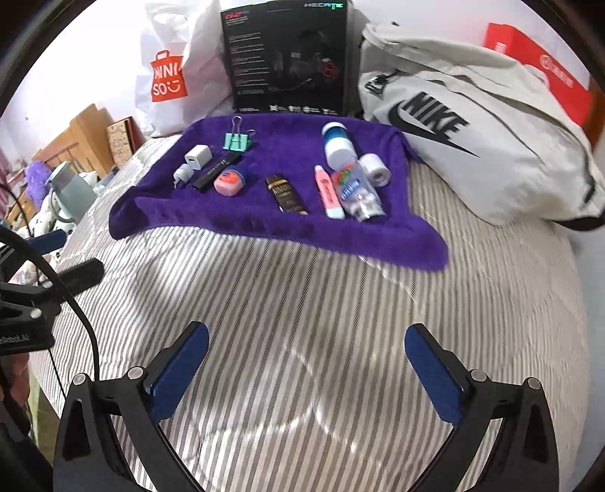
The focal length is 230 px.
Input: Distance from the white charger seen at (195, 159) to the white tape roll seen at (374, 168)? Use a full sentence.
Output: The actual distance between the white tape roll seen at (374, 168) and the white charger seen at (195, 159) is close to 23.9 cm.
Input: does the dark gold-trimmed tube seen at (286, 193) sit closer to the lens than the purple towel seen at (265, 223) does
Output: No.
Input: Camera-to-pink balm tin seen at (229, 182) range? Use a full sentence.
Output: The distance between the lens and the pink balm tin seen at (229, 182) is 24.8 cm.
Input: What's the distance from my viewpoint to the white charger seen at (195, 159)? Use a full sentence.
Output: From the lens, the white charger seen at (195, 159) is about 27.9 cm away.
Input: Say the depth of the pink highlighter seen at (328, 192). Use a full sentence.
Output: The pink highlighter seen at (328, 192) is at a depth of 24.0 cm.
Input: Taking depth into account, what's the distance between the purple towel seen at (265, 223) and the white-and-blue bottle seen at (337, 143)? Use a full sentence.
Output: The vector from the purple towel seen at (265, 223) to the white-and-blue bottle seen at (337, 143) has a length of 13.8 cm.
